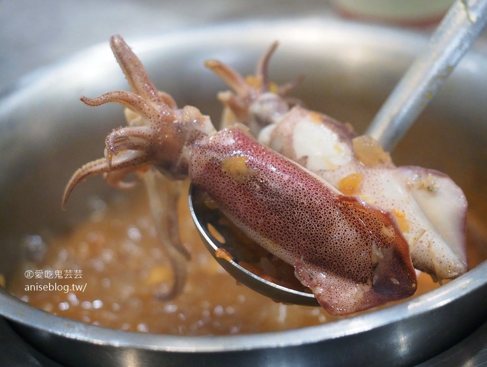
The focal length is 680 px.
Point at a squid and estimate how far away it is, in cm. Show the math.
Location: (259, 196)
Opposite edges: (82, 99), (413, 291)
Apparent size = sqrt((413 - 82)^2 + (291 - 99)^2) = 383 px
Actual size ≈ 14.5 cm
Depth = focal length * actual size / apparent size = 680 * 14.5 / 383 = 25.7 cm
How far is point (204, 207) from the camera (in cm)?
28.3
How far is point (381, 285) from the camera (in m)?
0.247
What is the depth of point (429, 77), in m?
0.310
